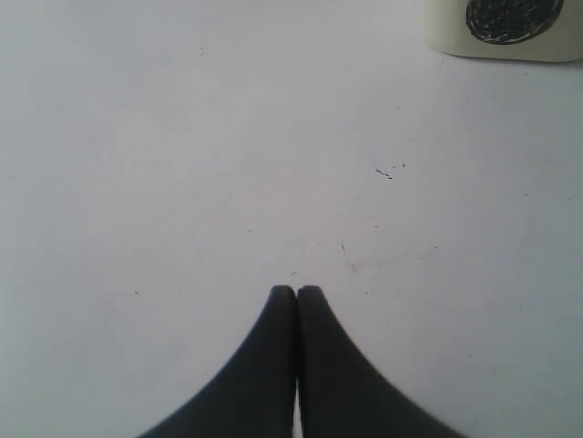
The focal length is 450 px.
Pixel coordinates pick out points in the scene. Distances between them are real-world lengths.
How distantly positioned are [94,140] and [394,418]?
37.1cm

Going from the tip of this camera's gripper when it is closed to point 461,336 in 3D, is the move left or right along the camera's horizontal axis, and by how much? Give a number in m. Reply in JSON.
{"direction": "right", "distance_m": 0.084}

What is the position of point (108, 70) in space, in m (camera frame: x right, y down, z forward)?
(-0.185, -0.131, 0.462)

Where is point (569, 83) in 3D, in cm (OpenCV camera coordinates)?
(22.6, -9.3, 36.5)

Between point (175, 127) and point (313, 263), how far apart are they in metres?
0.187

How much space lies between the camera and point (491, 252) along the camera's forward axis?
0.853 ft

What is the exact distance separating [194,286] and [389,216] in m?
0.128

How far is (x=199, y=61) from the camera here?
45.6 cm

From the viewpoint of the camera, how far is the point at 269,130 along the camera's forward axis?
36.4 centimetres

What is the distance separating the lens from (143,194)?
325mm

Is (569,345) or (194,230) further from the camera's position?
(194,230)

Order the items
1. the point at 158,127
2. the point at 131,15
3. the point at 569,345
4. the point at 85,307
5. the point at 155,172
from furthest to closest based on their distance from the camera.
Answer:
the point at 131,15, the point at 158,127, the point at 155,172, the point at 85,307, the point at 569,345

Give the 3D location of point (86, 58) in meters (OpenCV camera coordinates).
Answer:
(-0.217, -0.150, 0.484)

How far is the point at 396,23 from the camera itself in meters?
0.465

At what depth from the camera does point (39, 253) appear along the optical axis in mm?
296

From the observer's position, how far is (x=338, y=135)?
1.150 ft

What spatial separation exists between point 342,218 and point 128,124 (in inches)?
8.48

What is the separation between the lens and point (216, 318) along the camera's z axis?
0.248 metres

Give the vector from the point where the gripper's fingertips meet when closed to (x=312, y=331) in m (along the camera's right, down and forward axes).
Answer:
(0.003, -0.005, -0.028)

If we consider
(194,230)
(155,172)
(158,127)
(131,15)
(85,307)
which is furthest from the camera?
(131,15)

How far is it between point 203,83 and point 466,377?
13.09 inches

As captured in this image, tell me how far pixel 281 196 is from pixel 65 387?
16.5cm

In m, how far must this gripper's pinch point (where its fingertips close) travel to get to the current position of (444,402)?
0.126

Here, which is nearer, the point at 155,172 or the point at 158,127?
the point at 155,172

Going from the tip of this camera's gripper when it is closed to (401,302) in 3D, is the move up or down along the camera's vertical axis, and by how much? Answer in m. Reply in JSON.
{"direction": "down", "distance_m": 0.024}

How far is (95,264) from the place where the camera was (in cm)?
28.4

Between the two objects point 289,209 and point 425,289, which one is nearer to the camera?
point 425,289
